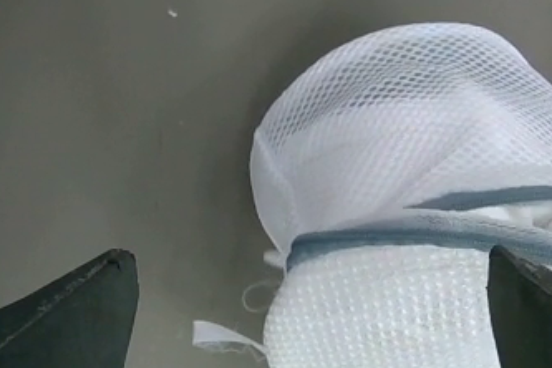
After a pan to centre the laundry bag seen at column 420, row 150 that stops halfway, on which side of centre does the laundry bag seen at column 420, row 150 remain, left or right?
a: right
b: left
a
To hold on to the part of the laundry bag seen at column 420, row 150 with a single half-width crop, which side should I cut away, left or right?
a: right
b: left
b
